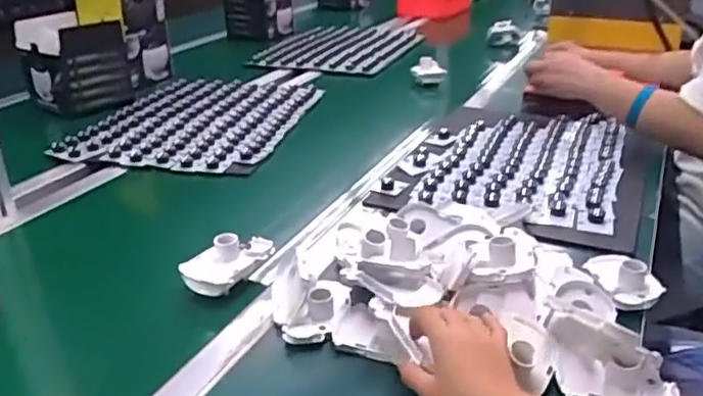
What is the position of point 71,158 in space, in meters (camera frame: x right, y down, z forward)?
(-0.453, -0.064, 1.043)

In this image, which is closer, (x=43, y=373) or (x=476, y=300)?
(x=476, y=300)

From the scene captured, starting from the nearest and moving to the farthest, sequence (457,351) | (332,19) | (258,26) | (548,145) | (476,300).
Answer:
1. (457,351)
2. (476,300)
3. (548,145)
4. (258,26)
5. (332,19)

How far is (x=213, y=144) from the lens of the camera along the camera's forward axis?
107.4 cm

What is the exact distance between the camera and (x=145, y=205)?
3.397 ft

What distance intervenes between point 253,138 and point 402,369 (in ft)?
2.066

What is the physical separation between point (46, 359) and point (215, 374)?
54.3cm

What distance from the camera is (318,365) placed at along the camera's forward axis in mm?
627

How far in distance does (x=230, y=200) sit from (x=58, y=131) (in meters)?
0.509

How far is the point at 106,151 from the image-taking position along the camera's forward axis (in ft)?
3.467

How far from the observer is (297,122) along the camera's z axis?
120.8 cm

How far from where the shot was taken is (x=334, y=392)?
598 millimetres

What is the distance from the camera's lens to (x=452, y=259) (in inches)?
26.79

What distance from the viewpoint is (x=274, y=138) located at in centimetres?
111.7

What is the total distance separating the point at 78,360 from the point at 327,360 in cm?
56.6

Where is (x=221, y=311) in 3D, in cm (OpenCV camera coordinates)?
(-21.4, 18.7, 106.2)

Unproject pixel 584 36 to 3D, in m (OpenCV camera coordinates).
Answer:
(0.527, -0.366, 1.457)

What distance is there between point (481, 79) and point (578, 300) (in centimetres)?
96.1

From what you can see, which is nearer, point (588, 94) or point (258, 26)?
point (588, 94)

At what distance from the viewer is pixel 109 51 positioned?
49.63 inches

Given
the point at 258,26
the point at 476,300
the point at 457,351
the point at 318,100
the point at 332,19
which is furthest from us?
the point at 332,19

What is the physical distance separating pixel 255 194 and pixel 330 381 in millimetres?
460
